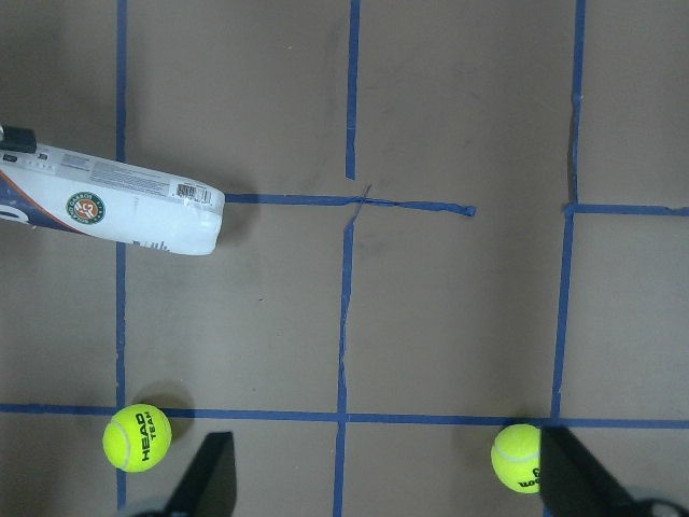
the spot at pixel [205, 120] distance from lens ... 53 cm.
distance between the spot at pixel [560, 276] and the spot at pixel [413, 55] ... 29 cm.
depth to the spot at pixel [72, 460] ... 56 cm.
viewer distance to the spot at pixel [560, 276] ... 55 cm.
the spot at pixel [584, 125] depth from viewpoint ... 54 cm.
